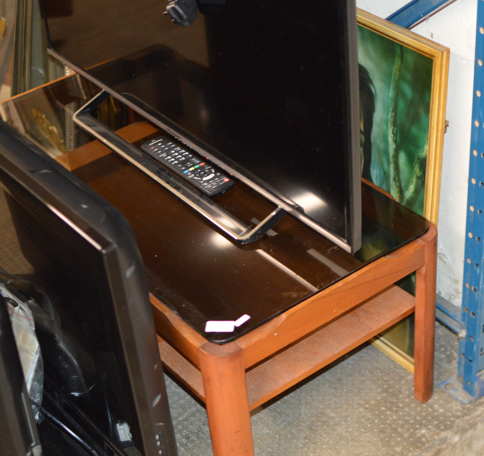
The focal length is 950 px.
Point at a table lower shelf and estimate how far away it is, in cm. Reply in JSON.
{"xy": [303, 348], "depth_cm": 178.8}
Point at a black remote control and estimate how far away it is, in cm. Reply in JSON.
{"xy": [188, 166], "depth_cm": 193.4}
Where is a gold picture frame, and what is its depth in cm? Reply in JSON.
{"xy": [435, 147], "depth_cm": 179.8}
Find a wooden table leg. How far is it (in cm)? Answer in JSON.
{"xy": [425, 319], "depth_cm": 186.6}
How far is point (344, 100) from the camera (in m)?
1.498
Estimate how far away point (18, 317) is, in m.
1.519
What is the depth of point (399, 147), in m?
1.878
